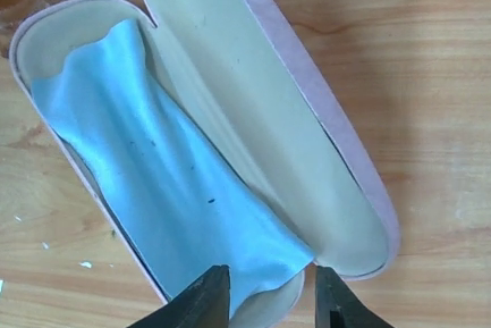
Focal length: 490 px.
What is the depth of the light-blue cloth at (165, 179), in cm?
20.6
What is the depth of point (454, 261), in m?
0.210
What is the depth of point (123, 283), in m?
0.254
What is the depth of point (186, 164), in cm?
21.6
